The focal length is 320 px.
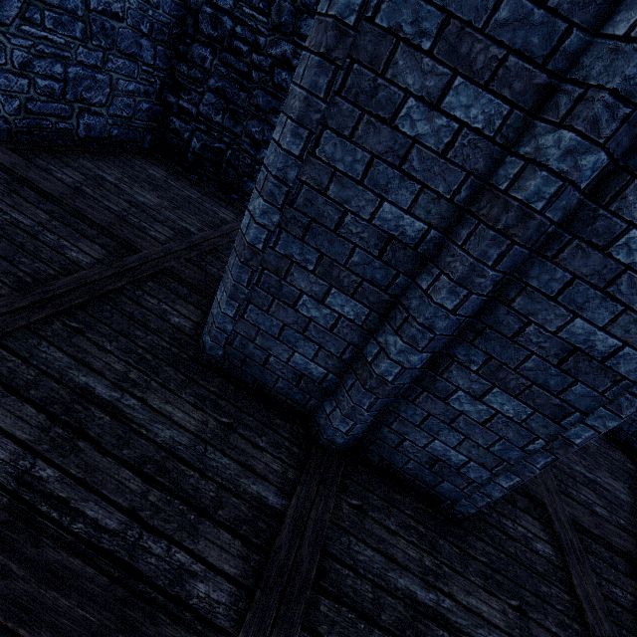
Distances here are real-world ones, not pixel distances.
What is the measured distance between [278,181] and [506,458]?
296 cm

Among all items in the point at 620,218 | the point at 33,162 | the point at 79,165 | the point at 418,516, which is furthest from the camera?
the point at 79,165

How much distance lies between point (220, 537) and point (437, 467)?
199 cm

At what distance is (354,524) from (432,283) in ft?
6.85

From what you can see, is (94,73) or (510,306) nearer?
(510,306)

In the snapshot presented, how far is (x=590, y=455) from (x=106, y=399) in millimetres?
7302

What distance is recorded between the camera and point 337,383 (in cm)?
292

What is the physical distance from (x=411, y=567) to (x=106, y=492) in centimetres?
240

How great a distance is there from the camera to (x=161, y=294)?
3.74 metres

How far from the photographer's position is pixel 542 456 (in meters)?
2.64

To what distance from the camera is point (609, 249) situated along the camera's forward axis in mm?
1915

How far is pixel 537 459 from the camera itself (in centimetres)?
267

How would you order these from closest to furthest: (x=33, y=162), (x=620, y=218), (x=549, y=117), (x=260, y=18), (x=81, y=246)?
(x=549, y=117)
(x=620, y=218)
(x=81, y=246)
(x=33, y=162)
(x=260, y=18)

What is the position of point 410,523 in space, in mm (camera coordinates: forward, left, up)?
(2928, -846, -1880)

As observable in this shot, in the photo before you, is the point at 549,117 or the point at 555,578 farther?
the point at 555,578

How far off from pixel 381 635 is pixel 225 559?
119cm

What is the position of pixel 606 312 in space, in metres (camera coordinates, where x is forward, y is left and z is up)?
(2.06, -1.86, 0.04)

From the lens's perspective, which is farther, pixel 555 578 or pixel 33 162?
pixel 33 162

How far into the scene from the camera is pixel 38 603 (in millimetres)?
1592

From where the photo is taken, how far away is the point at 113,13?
5.01m

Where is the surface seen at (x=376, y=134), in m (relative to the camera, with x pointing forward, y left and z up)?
(2.01, -0.37, 1.16)

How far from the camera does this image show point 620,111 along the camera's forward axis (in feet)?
5.00

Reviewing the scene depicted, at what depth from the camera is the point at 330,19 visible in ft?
6.01
